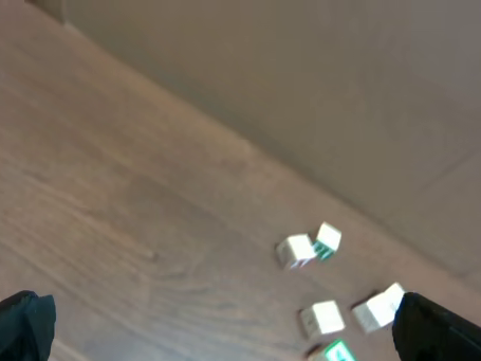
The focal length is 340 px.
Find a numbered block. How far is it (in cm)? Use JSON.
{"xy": [319, 317], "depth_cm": 36.6}
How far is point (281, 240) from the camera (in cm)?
44.8
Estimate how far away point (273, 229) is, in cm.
45.5
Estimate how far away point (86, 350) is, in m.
0.298
